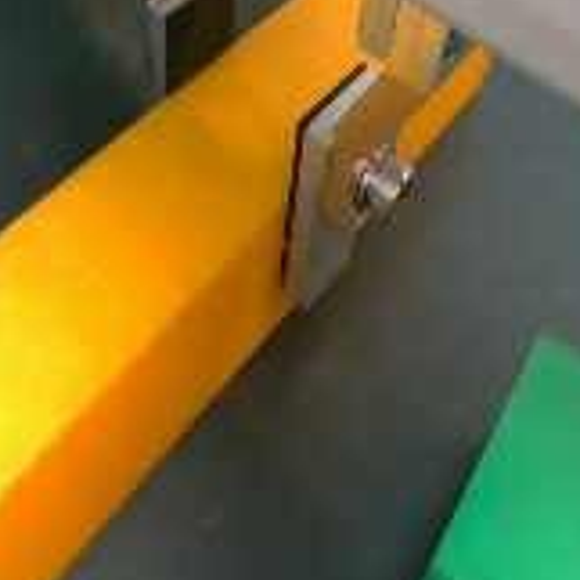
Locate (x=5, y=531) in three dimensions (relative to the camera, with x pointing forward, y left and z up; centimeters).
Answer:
(8.7, 4.7, -3.0)

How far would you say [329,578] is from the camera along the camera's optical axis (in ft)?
0.39

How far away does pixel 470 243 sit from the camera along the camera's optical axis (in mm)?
171

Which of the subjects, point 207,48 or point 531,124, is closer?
point 207,48

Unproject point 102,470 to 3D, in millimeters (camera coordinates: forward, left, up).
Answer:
(105, 36, -26)

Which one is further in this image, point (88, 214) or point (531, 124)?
point (531, 124)

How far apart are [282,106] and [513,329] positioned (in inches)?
2.95

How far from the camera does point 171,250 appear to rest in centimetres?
11.0

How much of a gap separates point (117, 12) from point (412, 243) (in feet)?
0.32

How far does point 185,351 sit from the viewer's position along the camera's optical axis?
0.11m

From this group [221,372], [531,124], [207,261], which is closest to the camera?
[207,261]

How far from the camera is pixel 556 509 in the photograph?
98 millimetres

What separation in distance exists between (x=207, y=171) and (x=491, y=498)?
73mm

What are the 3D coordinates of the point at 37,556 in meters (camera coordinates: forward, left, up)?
(0.099, 0.047, -0.038)

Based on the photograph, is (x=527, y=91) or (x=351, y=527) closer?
(x=351, y=527)

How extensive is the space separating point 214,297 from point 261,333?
31 mm

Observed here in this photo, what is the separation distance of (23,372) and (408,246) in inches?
4.42

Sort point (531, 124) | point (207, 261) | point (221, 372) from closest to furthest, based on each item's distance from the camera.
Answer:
1. point (207, 261)
2. point (221, 372)
3. point (531, 124)

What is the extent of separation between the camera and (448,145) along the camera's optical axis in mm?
193

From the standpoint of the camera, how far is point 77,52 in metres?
0.15

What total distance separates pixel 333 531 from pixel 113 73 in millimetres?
109

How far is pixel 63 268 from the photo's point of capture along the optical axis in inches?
4.09

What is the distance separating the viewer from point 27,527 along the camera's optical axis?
0.301 feet
